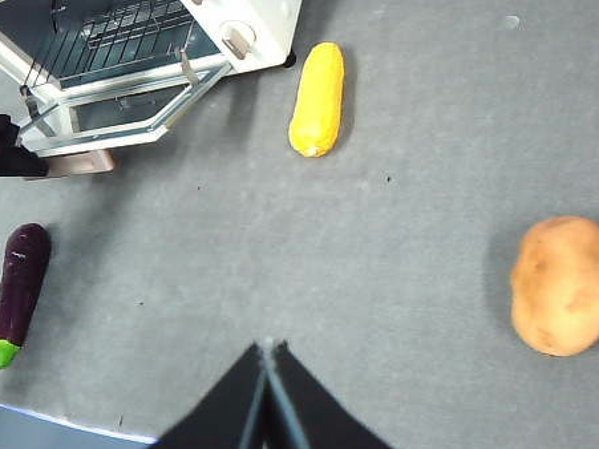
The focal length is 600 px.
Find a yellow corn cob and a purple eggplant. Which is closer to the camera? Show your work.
Yellow corn cob: pixel (315, 98), depth ≈ 56.2 cm
Purple eggplant: pixel (20, 280), depth ≈ 67.0 cm
Comparison: 56.2 < 67.0
Answer: yellow corn cob
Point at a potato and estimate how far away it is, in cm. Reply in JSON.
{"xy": [566, 284], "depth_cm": 36.4}
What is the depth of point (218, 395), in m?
0.102
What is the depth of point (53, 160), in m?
0.653
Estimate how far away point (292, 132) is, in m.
0.564
